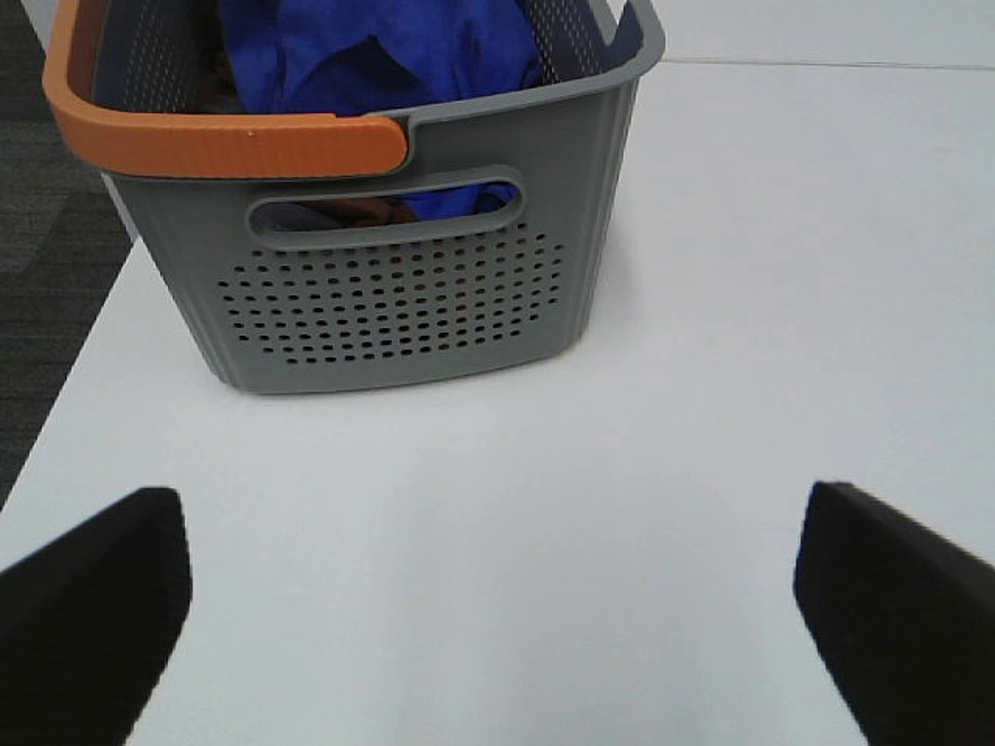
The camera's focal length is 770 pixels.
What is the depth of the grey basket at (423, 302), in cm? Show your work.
Actual size ≈ 23.5 cm
Opposite edges: (189, 325), (624, 141)
Size in pixels = sqrt((624 - 189)^2 + (325 - 141)^2) = 472 px
Distance from the camera = focal length * actual size / size in pixels = 770 * 23.5 / 472 = 38.3 cm
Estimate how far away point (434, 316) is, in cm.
39.9
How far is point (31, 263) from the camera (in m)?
1.488
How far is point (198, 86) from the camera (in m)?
0.542
